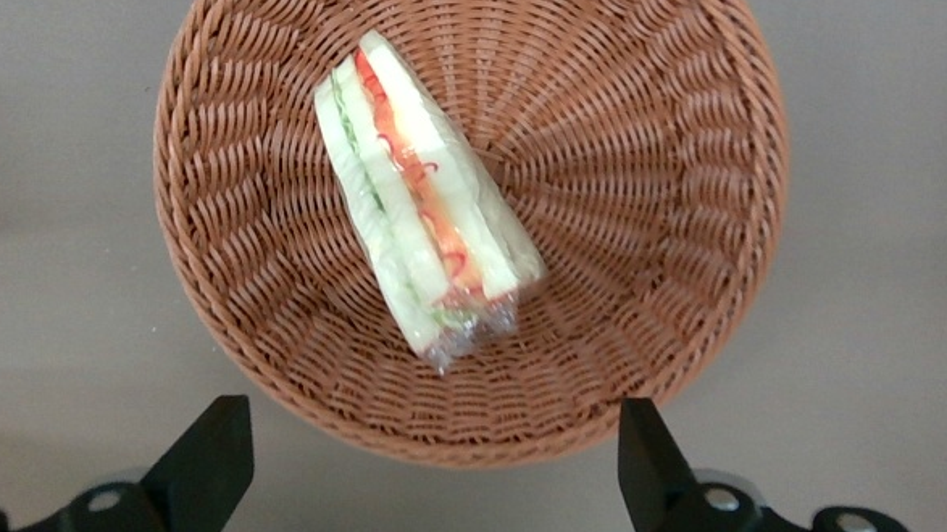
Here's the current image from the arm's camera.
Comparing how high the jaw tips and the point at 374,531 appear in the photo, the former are higher.
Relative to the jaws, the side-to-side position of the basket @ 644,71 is 9.3 centimetres to the right.
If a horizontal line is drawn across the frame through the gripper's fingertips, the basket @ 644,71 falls above it.
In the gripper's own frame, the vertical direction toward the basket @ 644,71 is up.
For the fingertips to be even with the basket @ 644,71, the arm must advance 17.0 centimetres.
